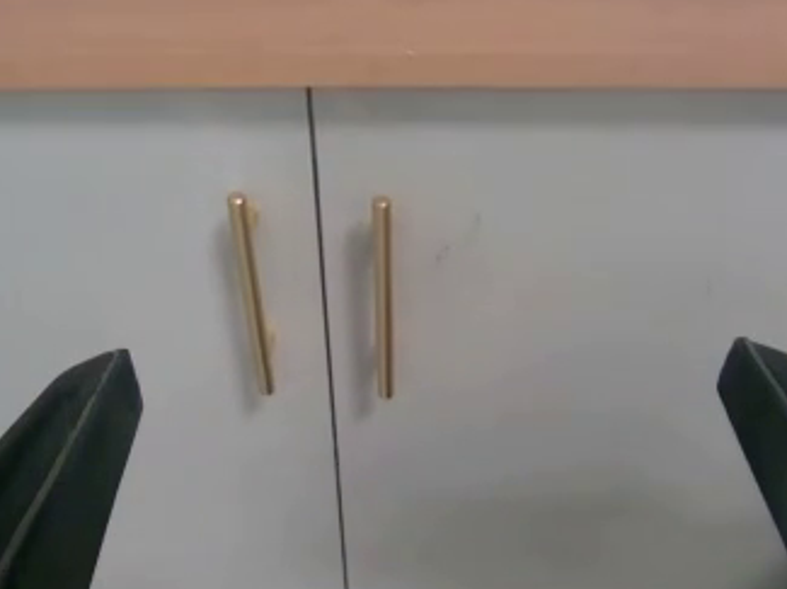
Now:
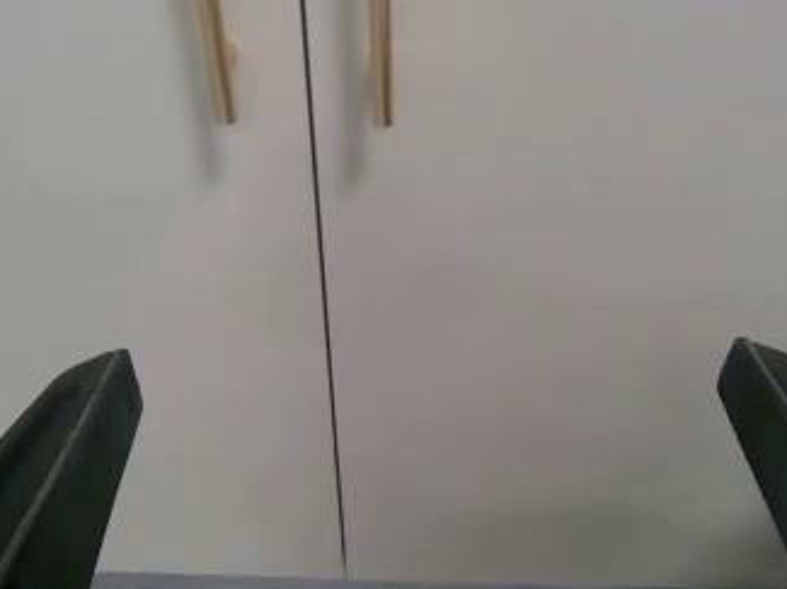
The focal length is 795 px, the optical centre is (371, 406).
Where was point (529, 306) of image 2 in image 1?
[502, 497]
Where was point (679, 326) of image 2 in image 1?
[623, 511]
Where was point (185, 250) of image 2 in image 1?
[229, 457]
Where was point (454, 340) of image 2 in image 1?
[442, 517]
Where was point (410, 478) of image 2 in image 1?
out of view
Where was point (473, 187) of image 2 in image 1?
[457, 424]
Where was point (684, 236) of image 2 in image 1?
[623, 456]
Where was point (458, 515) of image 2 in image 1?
out of view
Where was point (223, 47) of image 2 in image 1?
[266, 341]
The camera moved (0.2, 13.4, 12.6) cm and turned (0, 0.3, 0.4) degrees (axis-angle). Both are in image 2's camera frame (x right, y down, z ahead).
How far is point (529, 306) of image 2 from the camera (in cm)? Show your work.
In image 1: (502, 497)
Lens distortion: small
With the camera's turn undone = (502, 497) rotated by (0, -0.3, -0.4) degrees = (498, 496)
Shift in y = 496 − 306 = 190 px
Pixels from centre = 496 − 406 = 90 px
Depth = (focal length × move down − pixels from centre × move ahead) ÷ shift = (795 × 13.4 − 90 × 12.6) ÷ 190 = (10653 − 1134) ÷ 190 = 9519 ÷ 190 = 50.1 cm
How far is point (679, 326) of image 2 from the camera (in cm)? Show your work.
In image 1: (623, 511)
Lens distortion: small
With the camera's turn undone = (623, 511) rotated by (0, -0.3, -0.4) degrees = (619, 509)
Shift in y = 509 − 326 = 183 px
Pixels from centre = 509 − 406 = 103 px
Depth = (focal length × move down − pixels from centre × move ahead) ÷ shift = (795 × 13.4 − 103 × 12.6) ÷ 183 = (10653 − 1297.8) ÷ 183 = 9355.2 ÷ 183 = 51.1 cm
